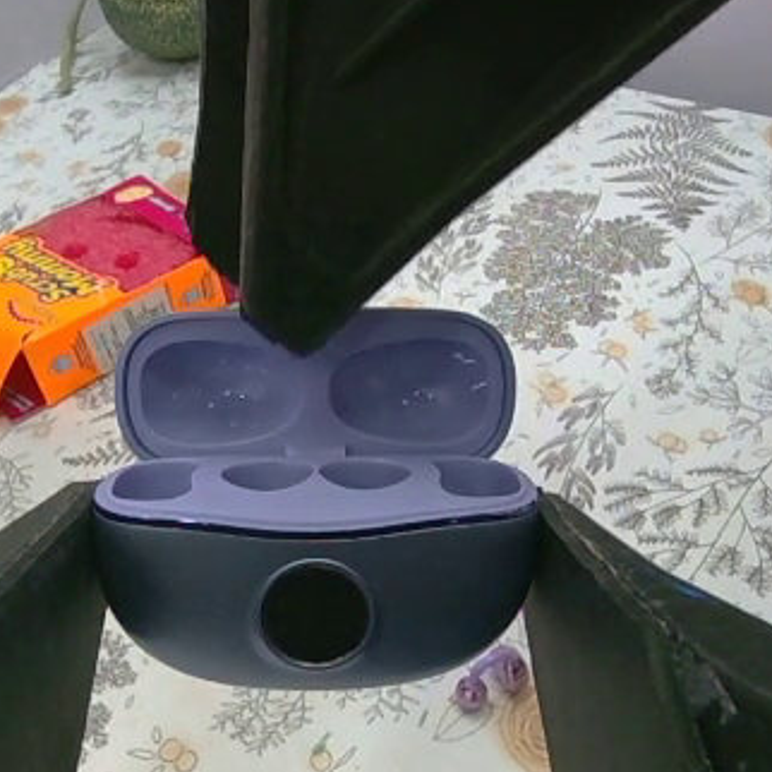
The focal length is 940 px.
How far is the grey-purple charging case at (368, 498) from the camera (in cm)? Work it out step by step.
Real span ≈ 6.1 cm
Edge pixels: (97, 498), (535, 498)
Span in the image = 535 - 97 = 438 px
Distance from the camera = focal length · real span / span in the image = 940 · 6.1 / 438 = 13.1 cm
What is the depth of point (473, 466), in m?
0.141
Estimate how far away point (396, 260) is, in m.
0.126
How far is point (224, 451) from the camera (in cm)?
15.2
